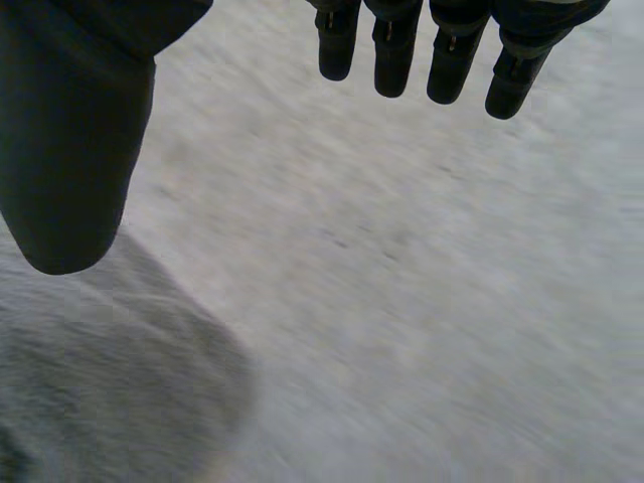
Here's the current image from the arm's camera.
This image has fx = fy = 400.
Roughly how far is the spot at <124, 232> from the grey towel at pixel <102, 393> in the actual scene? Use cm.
23.4 cm.
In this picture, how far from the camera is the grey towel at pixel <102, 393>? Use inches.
22.1 in.
